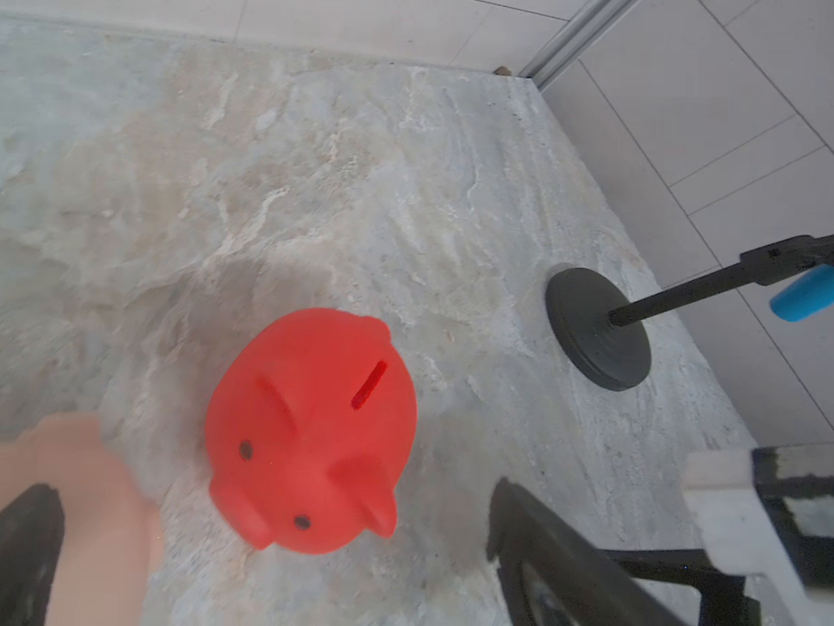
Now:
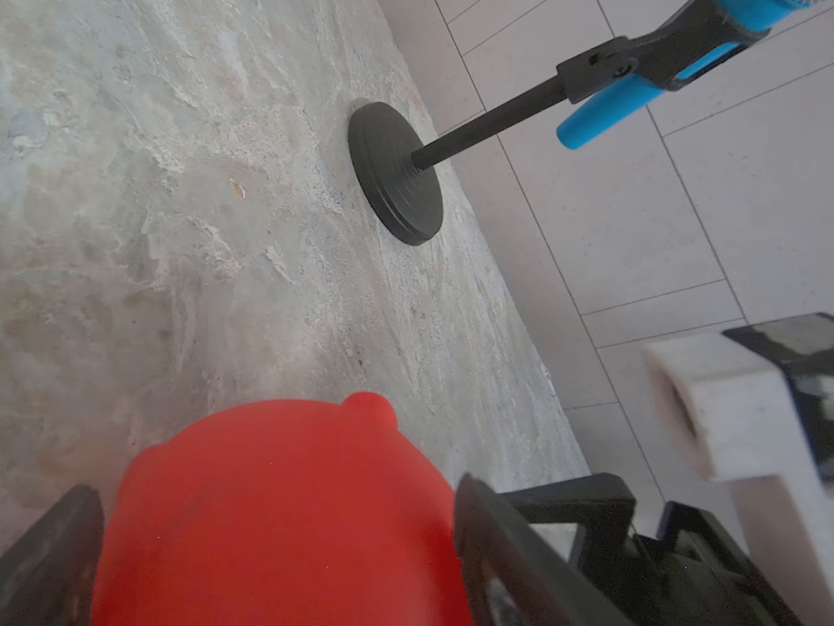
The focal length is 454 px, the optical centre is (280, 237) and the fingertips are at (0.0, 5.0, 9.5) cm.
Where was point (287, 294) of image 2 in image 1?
[481, 410]
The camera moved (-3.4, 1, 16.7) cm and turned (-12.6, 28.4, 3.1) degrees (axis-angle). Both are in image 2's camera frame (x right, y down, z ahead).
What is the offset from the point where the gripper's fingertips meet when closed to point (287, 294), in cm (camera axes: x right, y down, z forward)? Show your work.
In image 1: (481, 410)
Lens distortion: small
With the camera's turn undone = (481, 410) rotated by (12.6, -28.4, -3.1) degrees = (245, 288)
Disparity in x = 245 - 287 = -42 px
Pixels from centre = 245 - 280 = -35 px
Depth = (focal length × move right - pixels from centre × move ahead) / disparity = (454 × (-3.4) - (-35) × 16.7) / (-42) = (-1543.6 - (-584.5)) / (-42) = -959.1 / (-42) = 22.8 cm
Right of the camera ≈ 0.4 cm
Down from the camera ≈ 2.7 cm
From the fingertips = (right, down, depth) - fingertips = (0.4, 2.7, 22.8) - (0.0, 5.0, 9.5) = (0.4, -2.3, 13.3) cm
Between the fingers? no
